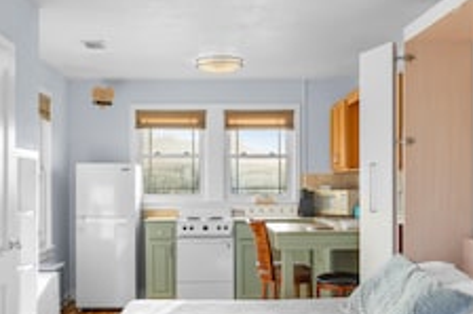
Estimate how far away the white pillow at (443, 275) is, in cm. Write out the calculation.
Edge pixels: (417, 263), (468, 280)
Actual size ≈ 28.1 cm
Apparent size = √((468 − 417)² + (280 − 263)²) = 54 px
Focal length ≈ 690 px
Distance from the camera = focal length × actual size / apparent size = 690 × 28.1 / 54 = 359.1 cm
